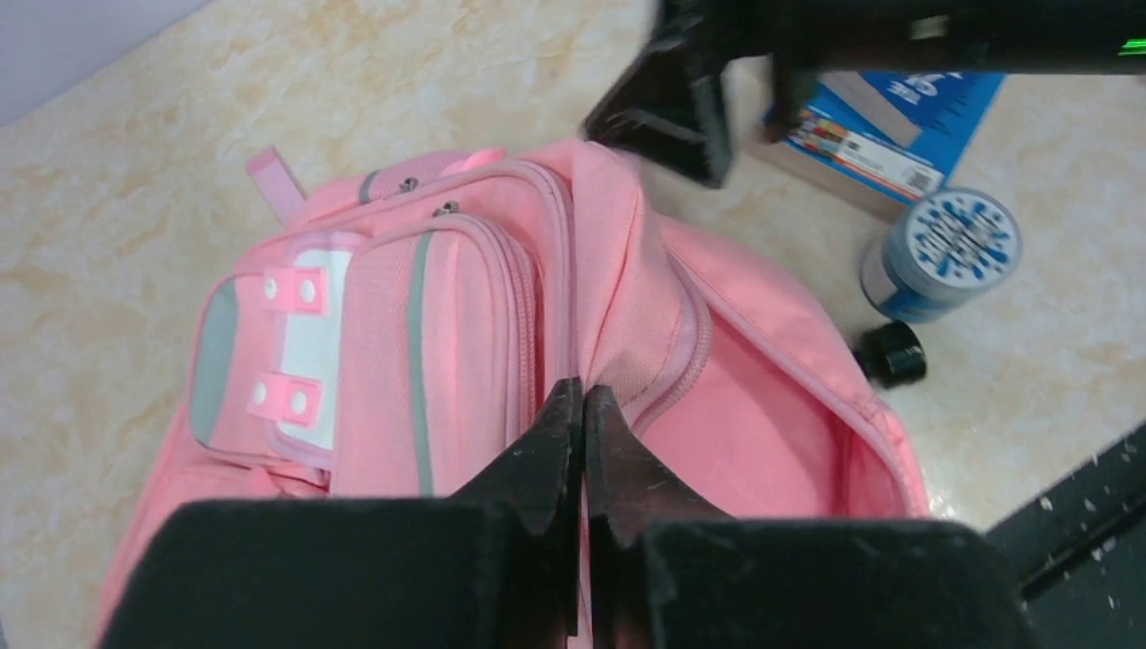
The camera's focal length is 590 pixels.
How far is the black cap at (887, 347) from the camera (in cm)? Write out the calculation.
Real span ~ 3.6 cm
Opposite edges: (879, 327), (901, 384)
Span in the image = sqrt((901 - 879)**2 + (384 - 327)**2) = 61 px
Depth = focal length * real span / span in the image = 590 * 3.6 / 61 = 34.8 cm
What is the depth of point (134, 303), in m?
0.458
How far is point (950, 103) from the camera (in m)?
0.397
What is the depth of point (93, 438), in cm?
43.2
